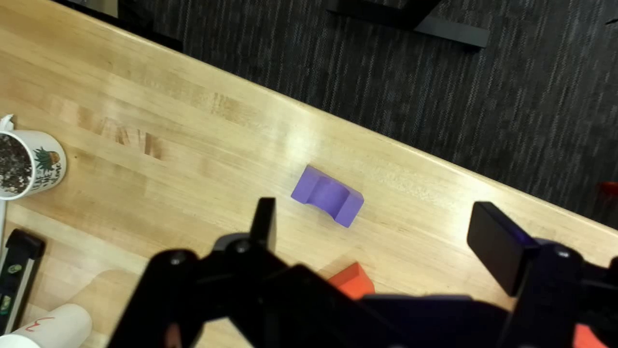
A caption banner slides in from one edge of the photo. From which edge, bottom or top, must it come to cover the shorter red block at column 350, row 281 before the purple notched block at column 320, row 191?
bottom
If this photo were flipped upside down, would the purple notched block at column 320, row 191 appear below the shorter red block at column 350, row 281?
yes
